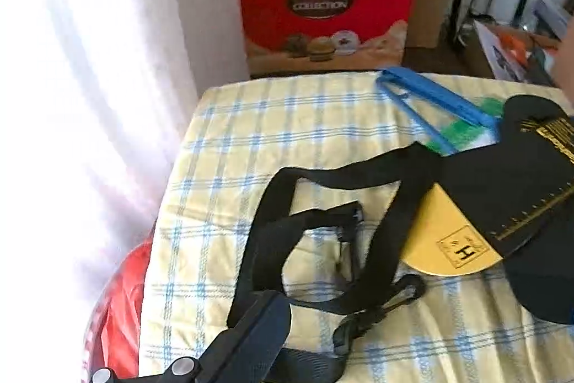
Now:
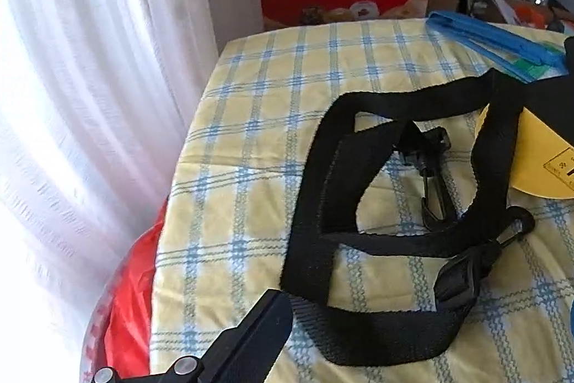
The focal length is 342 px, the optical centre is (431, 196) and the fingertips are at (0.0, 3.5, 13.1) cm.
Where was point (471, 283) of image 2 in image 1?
[346, 341]
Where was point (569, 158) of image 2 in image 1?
[463, 236]
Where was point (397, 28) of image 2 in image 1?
[350, 85]
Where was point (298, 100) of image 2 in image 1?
[254, 160]
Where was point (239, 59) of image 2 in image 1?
[212, 111]
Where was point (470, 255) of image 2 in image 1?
[352, 319]
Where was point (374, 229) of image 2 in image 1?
[296, 284]
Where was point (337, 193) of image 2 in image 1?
[264, 260]
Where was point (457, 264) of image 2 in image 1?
[349, 321]
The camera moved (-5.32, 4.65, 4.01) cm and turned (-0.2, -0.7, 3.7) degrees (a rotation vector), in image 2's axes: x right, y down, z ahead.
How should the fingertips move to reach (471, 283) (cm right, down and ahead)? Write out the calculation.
Match in image 1: (346, 341)
Lens distortion: too large to triangulate
Depth by eye ≈ 14.3 cm
Right of the camera = (x - centre x) · depth / focal length = (471 - 431) · 14.3 / 342 = 1.7 cm
Down from the camera = (y - centre y) · depth / focal length = (283 - 196) · 14.3 / 342 = 3.6 cm
Offset = (right, down, depth) - fingertips = (1.7, 3.6, 14.3) - (0.0, 3.5, 13.1) = (1.7, 0.1, 1.2) cm
Would closing now pinch that exact spot? maybe
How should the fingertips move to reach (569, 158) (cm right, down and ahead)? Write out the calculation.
Match in image 1: (463, 236)
Lens distortion: too large to triangulate
Depth by eye ≈ 19.2 cm
Right of the camera ≈ 8.3 cm
Down from the camera ≈ -2.3 cm
Offset = (right, down, depth) - fingertips = (8.3, -2.3, 19.2) - (0.0, 3.5, 13.1) = (8.3, -5.8, 6.1) cm
Would closing now pinch that exact spot? no
